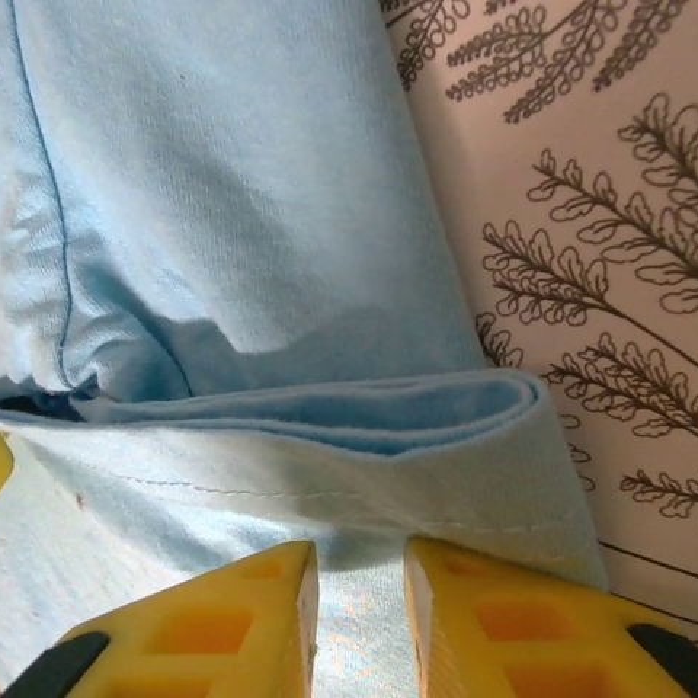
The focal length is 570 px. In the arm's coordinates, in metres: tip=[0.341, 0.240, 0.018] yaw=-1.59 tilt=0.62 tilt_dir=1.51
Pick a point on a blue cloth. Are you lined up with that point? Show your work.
Blue cloth: at (172, 269)
Where the gripper would land if lowered vertically: (373, 557)
Offset right in the image: about -0.038 m
Offset up in the image: about 0.044 m
Image right, in the arm's axes = (cos(yaw), sin(yaw)) = (cos(-1.59), sin(-1.59)) = (-0.019, -1.000)
Image up, in the arm's axes = (-sin(yaw), cos(yaw)) = (1.000, -0.019)
Move = offset right * image right + offset up * image up = -0.038 * (-0.019, -1.000) + 0.044 * (1.000, -0.019) = (0.045, 0.037) m
Target = tip + move = (0.341, 0.240) + (0.045, 0.037) = (0.386, 0.277) m
Distance to move = sqrt(0.045^2 + 0.037^2) = 0.058 m
Lined up (within 0.02 m)? 0.058 >= 0.02, so no
